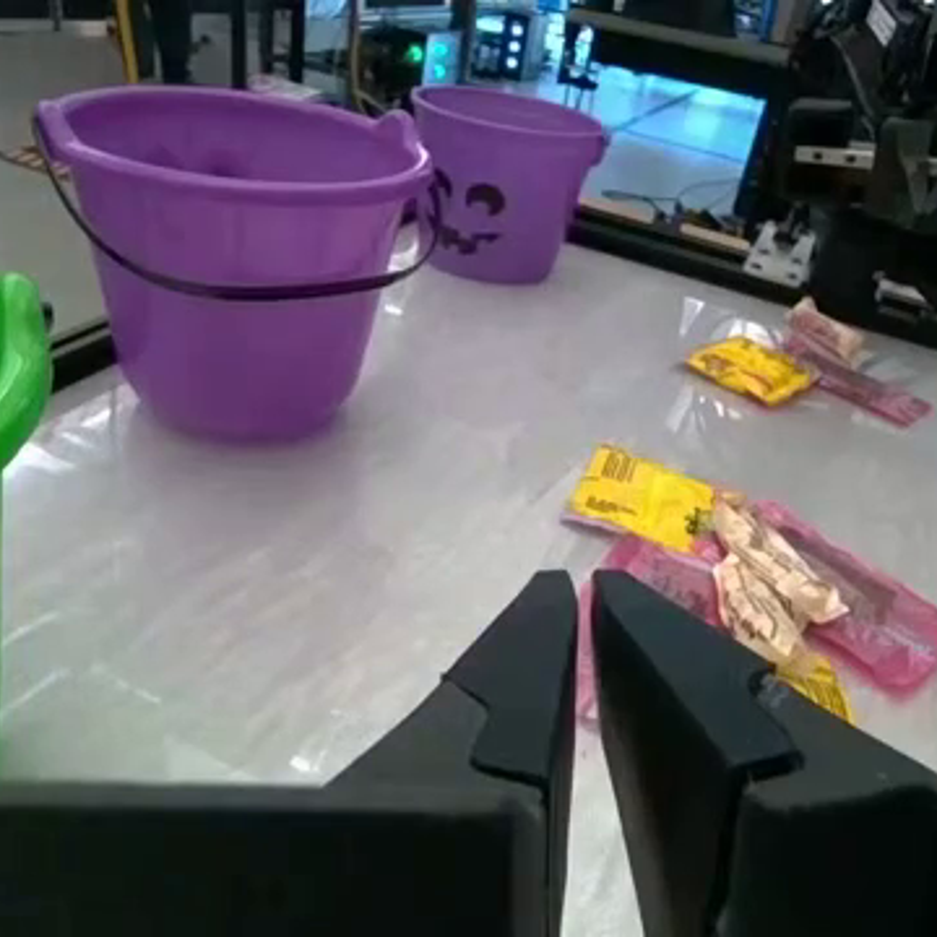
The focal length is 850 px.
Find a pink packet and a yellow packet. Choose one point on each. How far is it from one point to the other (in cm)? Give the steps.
Pink packet: pixel (888, 402), depth ≈ 57.2 cm
Yellow packet: pixel (761, 373), depth ≈ 56.3 cm
Gap in the image plane ≈ 9.2 cm
Depth gap = 57.2 - 56.3 = 0.9 cm
Straight-line distance = sqrt(gap in the image plane^2 + depth gap^2) = sqrt(9.2^2 + 0.9^2) = 9.2 cm
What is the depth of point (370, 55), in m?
4.93
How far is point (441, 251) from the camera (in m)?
0.64
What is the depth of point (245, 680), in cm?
29.0
